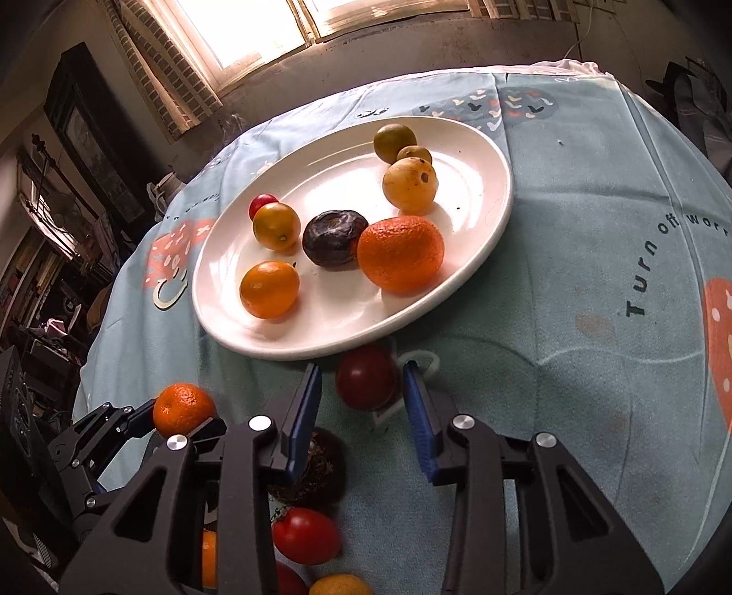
Let me check the distance from the surface at column 195, row 362 to the surface at column 180, row 266.
Answer:
159 mm
Identify the one closer to the camera: the surface at column 497, row 214 or the surface at column 476, row 114.
Answer:
the surface at column 497, row 214
The surface at column 363, row 484 — depth?
Answer:
110 mm
Can you tell how far the surface at column 440, row 289 is from the camera?
Answer:
112 mm
